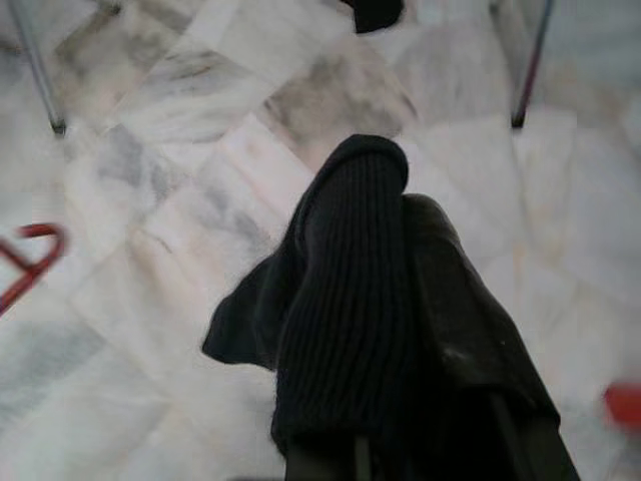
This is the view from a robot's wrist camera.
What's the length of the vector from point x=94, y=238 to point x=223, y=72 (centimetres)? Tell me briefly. The distance of point x=94, y=238 from point x=223, y=72 is about 50.6 centimeters.
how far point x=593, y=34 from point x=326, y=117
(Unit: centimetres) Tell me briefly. The straight-line distance between point x=593, y=34 and point x=326, y=117 is 69.4 centimeters.
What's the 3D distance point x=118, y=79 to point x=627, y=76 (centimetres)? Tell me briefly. The actual distance between point x=118, y=79 and point x=627, y=76 is close to 122.4 centimeters.
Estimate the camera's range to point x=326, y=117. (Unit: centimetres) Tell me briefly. Point x=326, y=117 is at a depth of 93.8 centimeters.
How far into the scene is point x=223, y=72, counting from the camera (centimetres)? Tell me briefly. From the lens, point x=223, y=72 is about 102.0 centimeters away.
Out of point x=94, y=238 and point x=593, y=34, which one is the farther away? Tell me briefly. From the camera's viewpoint, the farther of point x=94, y=238 and point x=593, y=34 is point x=593, y=34.
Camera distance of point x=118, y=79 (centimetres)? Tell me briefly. Seen from the camera, point x=118, y=79 lies at a depth of 103.4 centimeters.
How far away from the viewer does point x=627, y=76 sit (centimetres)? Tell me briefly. From the viewpoint of this photo, point x=627, y=76 is 93.3 centimeters away.
